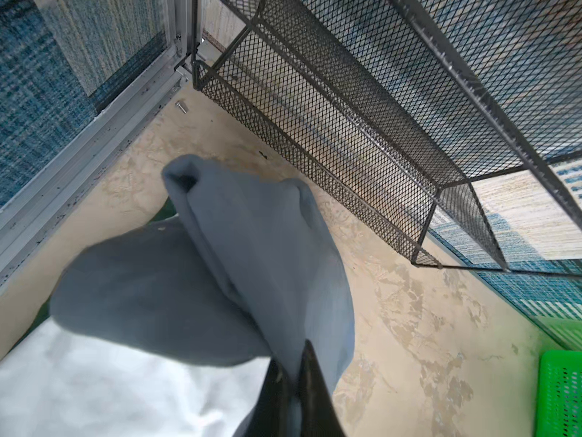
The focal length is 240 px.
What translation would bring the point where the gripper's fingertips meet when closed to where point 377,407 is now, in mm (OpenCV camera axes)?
(123, 202, 258)

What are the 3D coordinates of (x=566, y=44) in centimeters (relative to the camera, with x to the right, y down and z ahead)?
(22.4, -13.1, 19.4)

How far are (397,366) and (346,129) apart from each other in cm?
34.6

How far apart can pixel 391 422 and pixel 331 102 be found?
423 mm

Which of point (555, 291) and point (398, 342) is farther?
point (555, 291)

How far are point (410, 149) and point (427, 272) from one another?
21.9 cm

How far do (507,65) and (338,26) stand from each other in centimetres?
16.6

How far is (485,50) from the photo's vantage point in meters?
0.219

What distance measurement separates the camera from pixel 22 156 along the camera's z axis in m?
0.254

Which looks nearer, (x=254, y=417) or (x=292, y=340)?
(x=254, y=417)

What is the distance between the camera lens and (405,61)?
0.844 feet

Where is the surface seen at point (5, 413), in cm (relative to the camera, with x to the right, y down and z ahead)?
(-20.3, 13.0, 17.8)

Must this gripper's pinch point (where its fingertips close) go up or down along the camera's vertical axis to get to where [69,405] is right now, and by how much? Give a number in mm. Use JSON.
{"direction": "down", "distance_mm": 86}

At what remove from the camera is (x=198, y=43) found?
0.339m

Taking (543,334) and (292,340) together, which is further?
(543,334)

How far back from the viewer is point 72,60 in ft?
0.781

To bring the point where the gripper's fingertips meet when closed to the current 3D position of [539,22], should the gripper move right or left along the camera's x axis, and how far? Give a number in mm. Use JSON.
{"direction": "right", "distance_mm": 200}

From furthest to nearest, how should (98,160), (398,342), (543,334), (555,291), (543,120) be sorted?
(543,334) → (555,291) → (398,342) → (98,160) → (543,120)

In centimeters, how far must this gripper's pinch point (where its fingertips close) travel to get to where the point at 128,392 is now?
19.0

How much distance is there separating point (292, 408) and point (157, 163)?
29.7cm

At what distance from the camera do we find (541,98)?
22.9 cm

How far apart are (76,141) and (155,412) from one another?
0.305 metres

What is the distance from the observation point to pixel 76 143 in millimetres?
306

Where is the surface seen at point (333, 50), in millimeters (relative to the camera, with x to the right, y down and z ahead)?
(49, -182, 277)

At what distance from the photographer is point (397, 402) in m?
0.367

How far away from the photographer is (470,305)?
0.457 meters

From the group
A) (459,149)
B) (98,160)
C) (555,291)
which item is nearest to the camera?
(98,160)
